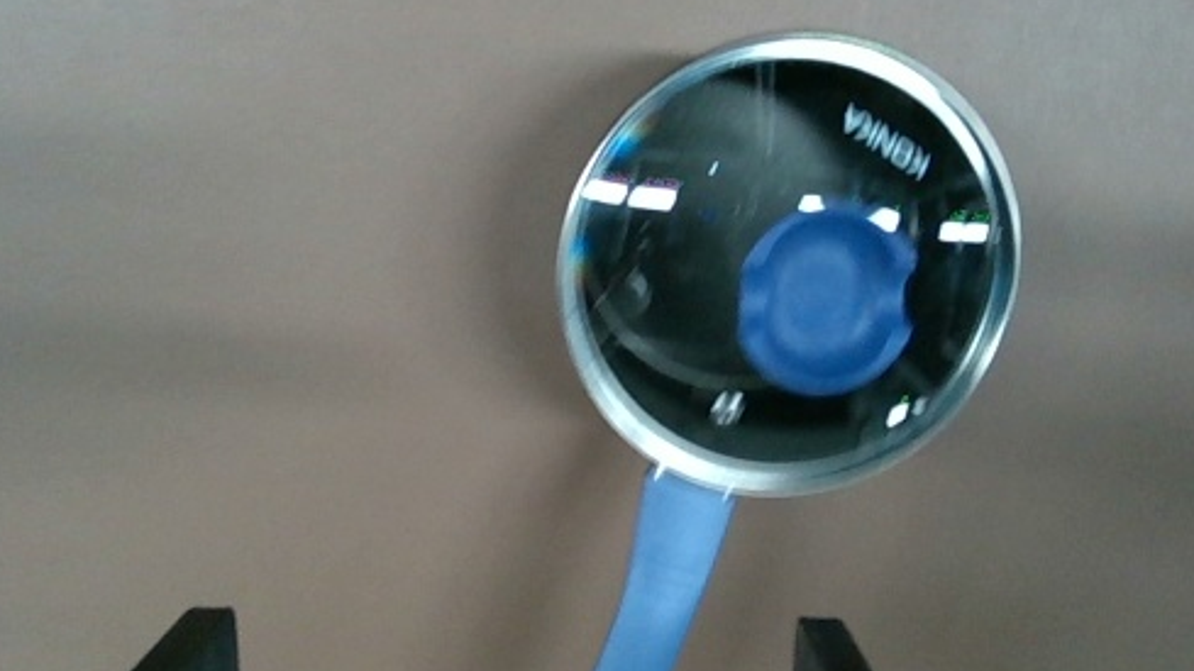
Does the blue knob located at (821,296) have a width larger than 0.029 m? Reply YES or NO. YES.
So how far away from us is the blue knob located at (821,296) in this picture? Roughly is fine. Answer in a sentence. The camera is separated from the blue knob located at (821,296) by 12 in.
